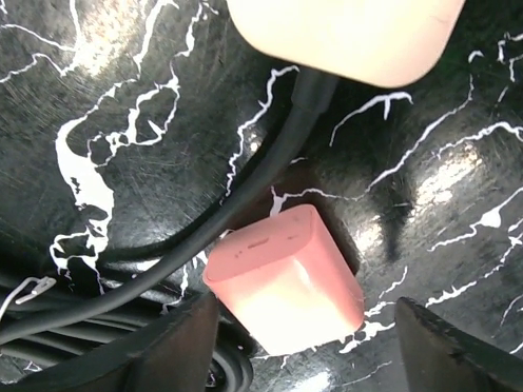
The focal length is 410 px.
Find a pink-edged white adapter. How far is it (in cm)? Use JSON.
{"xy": [281, 273], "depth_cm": 12.7}
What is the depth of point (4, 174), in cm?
13.9
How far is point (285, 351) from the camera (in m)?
0.15
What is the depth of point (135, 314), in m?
0.17
